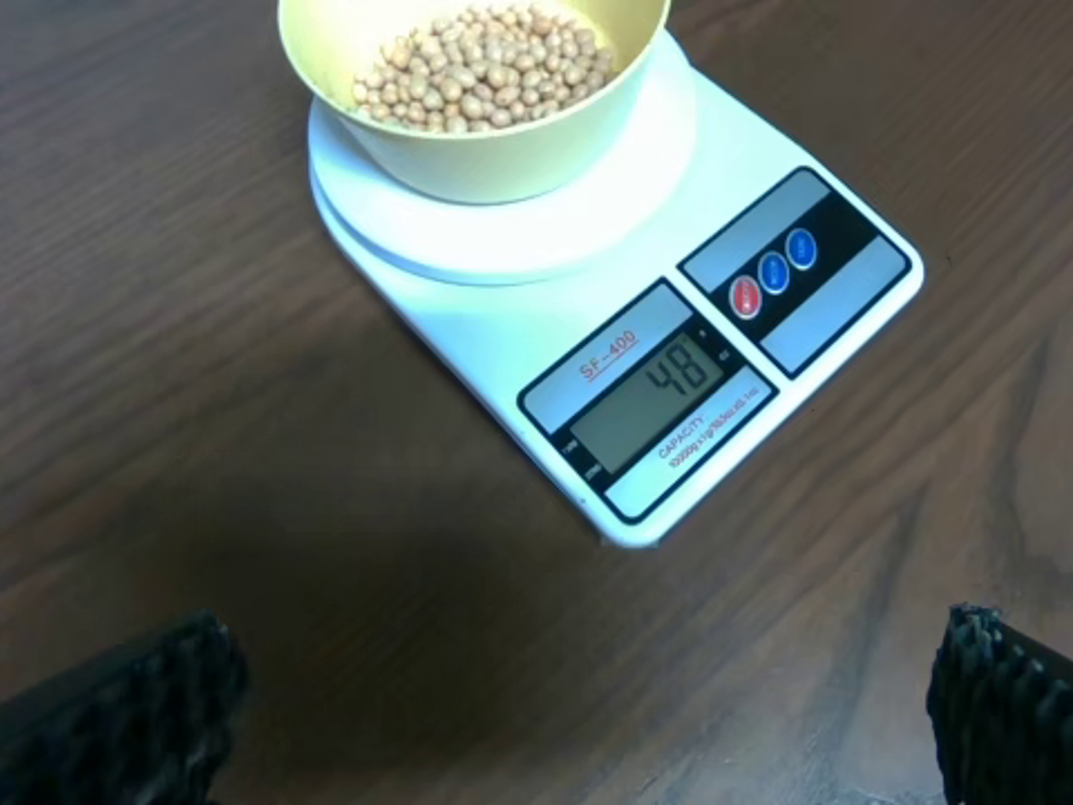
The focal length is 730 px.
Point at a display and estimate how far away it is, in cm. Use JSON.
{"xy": [673, 379], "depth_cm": 23.5}
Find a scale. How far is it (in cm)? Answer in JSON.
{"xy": [644, 305], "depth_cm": 24.3}
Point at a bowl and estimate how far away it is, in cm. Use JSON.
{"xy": [501, 166], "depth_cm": 21.3}
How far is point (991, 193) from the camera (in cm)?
28.8
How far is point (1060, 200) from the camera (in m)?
0.29
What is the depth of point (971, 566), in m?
0.23
